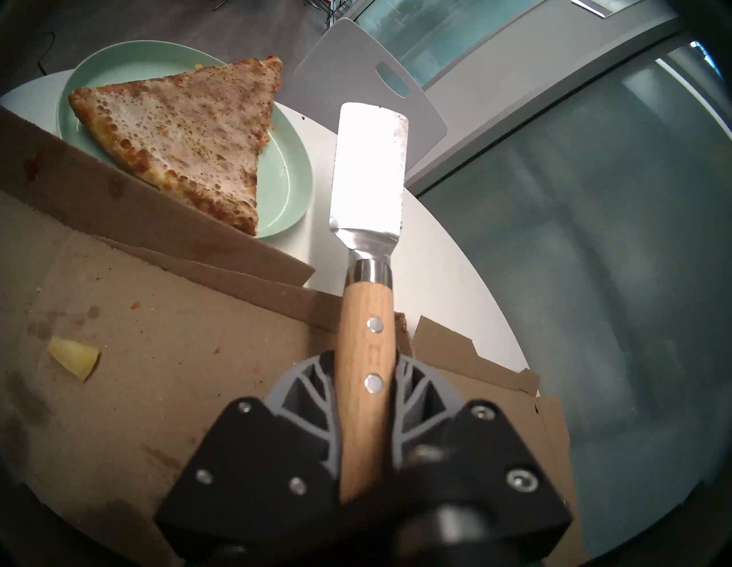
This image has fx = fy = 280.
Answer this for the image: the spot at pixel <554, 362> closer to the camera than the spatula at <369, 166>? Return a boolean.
False
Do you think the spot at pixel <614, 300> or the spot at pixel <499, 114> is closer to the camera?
The spot at pixel <614, 300>.
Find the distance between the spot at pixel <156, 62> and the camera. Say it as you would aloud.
Seventeen centimetres.
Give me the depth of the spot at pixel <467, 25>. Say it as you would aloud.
One hundred forty-seven centimetres.
